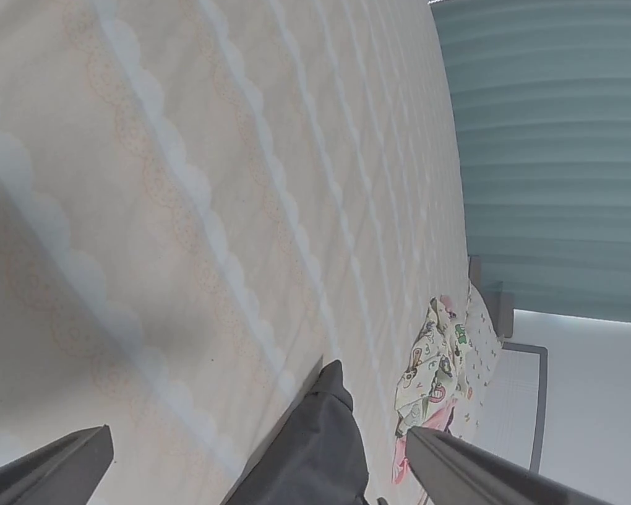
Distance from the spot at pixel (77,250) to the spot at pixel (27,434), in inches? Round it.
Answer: 3 in.
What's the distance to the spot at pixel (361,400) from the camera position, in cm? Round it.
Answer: 40 cm.
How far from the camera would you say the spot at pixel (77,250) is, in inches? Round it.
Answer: 4 in.
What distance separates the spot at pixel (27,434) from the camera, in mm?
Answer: 85 mm.
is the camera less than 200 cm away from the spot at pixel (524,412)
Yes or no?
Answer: Yes.
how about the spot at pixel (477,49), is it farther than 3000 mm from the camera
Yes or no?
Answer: No.
